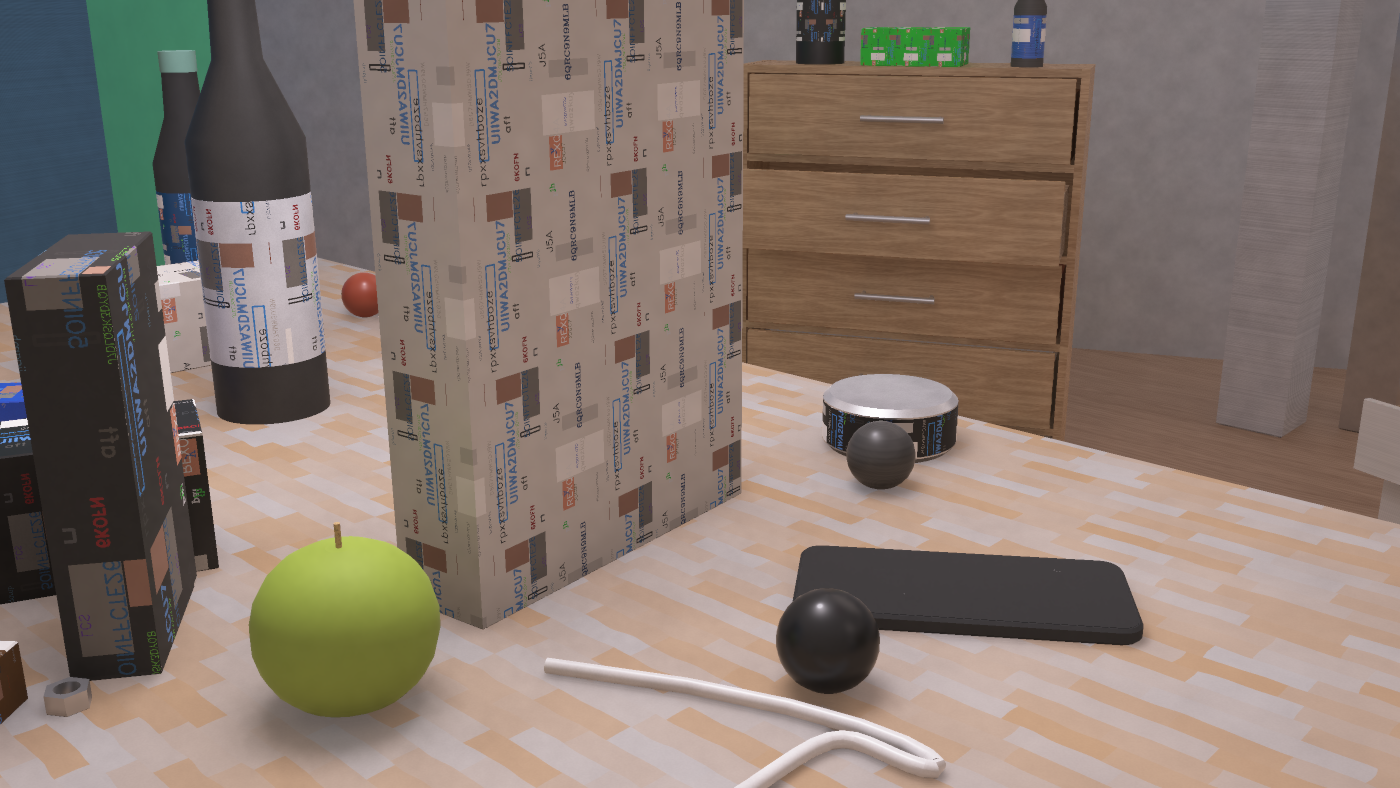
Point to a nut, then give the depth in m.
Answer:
(67,696), 0.524 m

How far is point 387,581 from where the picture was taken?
505 millimetres

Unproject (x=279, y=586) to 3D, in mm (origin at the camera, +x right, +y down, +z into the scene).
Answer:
(-162, 74, 502)

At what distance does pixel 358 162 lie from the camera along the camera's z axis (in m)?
4.088

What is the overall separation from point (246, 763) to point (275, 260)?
0.438 m

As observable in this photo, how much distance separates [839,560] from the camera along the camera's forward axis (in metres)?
0.646

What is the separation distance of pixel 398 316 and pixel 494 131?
0.094 m

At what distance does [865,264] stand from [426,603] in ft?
6.295

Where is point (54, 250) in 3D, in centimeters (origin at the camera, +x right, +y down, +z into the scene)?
(-27.3, -6.1, 55.1)

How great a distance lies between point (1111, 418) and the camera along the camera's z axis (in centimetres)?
294.8

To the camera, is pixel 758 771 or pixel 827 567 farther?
pixel 827 567

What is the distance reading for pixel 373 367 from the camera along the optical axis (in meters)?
1.011

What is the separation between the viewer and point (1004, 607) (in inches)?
23.46

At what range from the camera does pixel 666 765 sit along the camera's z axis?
49.0 centimetres

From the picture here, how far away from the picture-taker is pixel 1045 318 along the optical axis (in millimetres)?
2286

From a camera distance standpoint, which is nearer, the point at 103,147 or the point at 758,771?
the point at 758,771

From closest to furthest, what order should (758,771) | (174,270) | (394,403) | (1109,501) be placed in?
(758,771)
(394,403)
(1109,501)
(174,270)

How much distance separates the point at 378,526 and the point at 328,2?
3.618 meters
